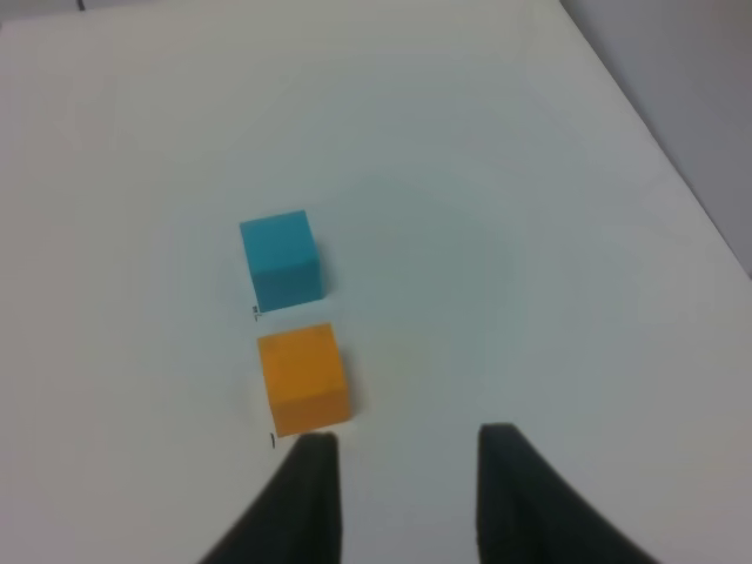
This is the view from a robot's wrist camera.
The real width of the blue cube seen at [281, 260] is roughly 4.1 centimetres.
